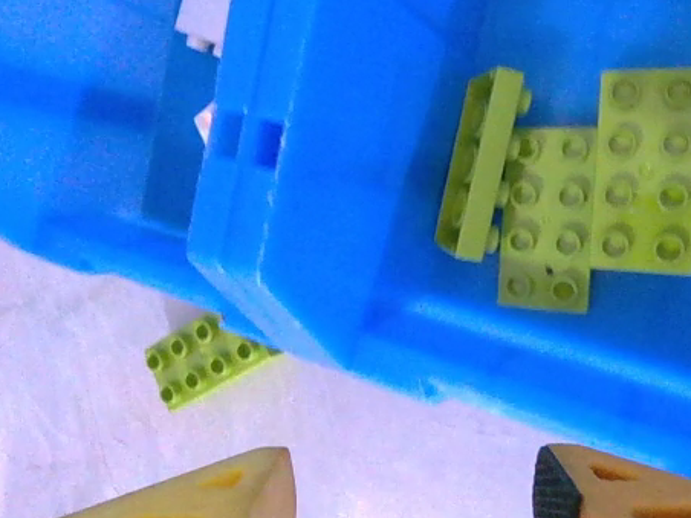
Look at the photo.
up or down, gripper frame, gripper line to the lime green lego at (499, 98), how far
Report lengths in m.
Answer:
up 0.031m
If the hand keeps moving straight where it points, how far until the fingertips are level with the green brick at (543, 262)? Report lengths in m.
Answer:
about 0.119m
How much more must the gripper move forward for its fingers to be level with the lime green lego at (499, 98)? Report lengths in m.
Answer:
about 0.132m
How far sideways must you move the gripper to be aligned with the green brick at (543, 262)? Report lengths in m.
Answer:
right 0.046m
Horizontally speaking, is the lime green lego at (499, 98) right of the tool tip?
Answer:
yes
